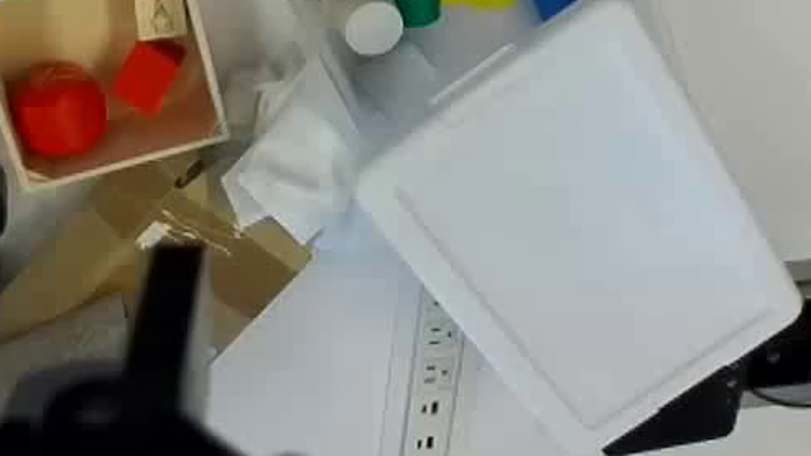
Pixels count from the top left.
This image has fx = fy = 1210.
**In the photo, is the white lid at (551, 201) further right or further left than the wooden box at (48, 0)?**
right

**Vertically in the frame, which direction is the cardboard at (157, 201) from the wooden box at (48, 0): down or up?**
down

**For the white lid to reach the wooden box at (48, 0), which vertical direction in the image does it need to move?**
up

